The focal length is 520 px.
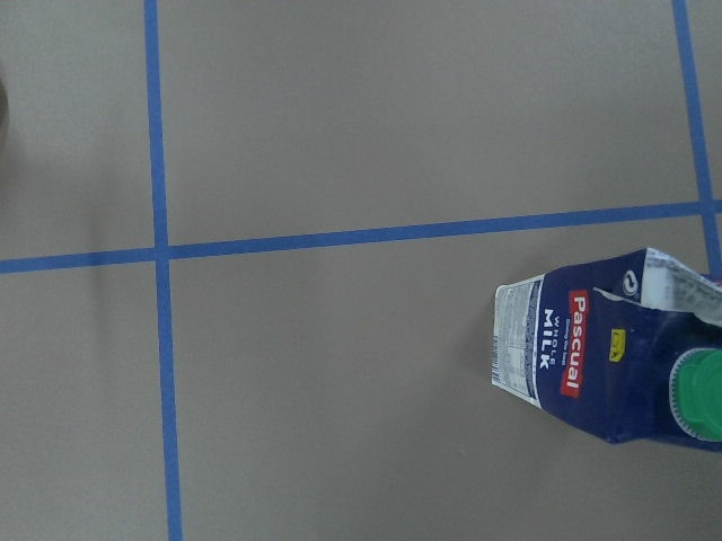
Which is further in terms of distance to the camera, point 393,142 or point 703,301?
point 393,142

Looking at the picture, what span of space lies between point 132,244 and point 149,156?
2.66 inches

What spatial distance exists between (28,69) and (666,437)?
0.477m

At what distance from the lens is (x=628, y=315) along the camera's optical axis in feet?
0.605

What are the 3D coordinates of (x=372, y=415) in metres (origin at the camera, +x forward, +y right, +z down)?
(0.375, 0.008, 0.101)

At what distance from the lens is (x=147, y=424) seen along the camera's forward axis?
37.9 centimetres

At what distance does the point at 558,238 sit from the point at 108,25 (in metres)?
0.378

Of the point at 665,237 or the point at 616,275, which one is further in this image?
the point at 665,237

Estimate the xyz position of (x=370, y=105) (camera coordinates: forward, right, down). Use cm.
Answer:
(39.2, 0.7, -12.6)

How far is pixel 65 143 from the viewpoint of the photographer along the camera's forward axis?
1.304 ft

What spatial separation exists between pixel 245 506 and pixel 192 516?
1.52 inches

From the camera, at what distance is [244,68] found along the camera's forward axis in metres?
0.398

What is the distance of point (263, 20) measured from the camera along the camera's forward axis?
400 mm

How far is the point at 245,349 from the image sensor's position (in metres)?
0.381

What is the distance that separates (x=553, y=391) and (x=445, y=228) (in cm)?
16.7

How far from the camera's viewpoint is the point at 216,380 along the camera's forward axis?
1.248ft

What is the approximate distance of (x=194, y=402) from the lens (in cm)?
37.9

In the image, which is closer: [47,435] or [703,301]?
[703,301]

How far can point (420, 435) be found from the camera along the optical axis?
0.373 meters

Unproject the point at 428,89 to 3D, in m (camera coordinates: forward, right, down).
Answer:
(0.392, 0.050, -0.138)

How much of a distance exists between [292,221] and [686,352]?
0.891 ft
